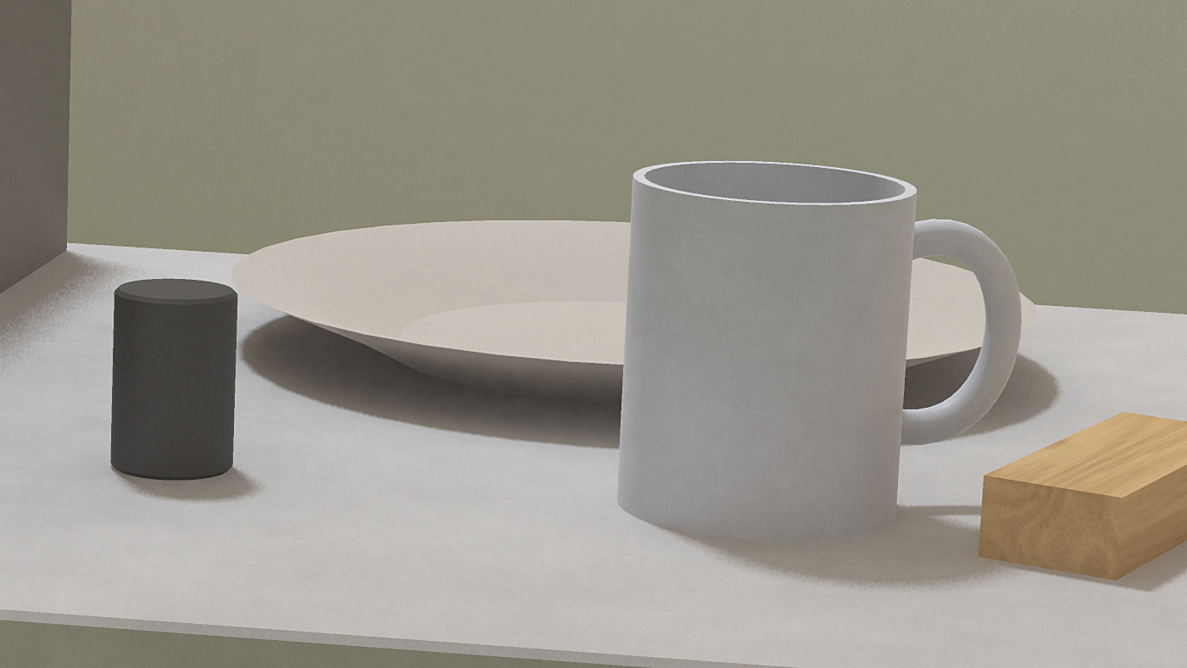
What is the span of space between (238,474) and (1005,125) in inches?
108.86

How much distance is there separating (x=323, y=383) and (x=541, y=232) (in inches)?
7.63

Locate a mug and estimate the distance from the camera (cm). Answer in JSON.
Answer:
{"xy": [785, 347], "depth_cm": 95.0}

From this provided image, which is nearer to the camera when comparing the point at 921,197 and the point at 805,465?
the point at 805,465

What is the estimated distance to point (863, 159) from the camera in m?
3.76

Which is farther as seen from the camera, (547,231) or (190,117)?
(190,117)

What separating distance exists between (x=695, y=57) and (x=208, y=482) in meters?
2.83

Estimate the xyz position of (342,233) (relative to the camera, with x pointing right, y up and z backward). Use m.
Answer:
(-0.087, 0.035, -1.267)

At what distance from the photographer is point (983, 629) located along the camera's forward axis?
2.897ft

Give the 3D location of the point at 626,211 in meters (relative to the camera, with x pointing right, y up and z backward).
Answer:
(0.035, 0.129, -3.848)

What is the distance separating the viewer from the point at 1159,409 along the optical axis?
3.779 feet

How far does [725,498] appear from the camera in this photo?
3.146 feet

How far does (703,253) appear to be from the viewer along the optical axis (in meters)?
0.95

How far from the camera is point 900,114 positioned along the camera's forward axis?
3.74m

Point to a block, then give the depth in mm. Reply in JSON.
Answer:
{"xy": [1091, 499], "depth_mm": 935}

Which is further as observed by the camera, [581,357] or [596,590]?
[581,357]

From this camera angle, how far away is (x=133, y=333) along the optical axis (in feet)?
3.24

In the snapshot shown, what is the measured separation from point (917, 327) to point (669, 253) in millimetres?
269

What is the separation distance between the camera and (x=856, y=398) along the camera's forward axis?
3.150ft
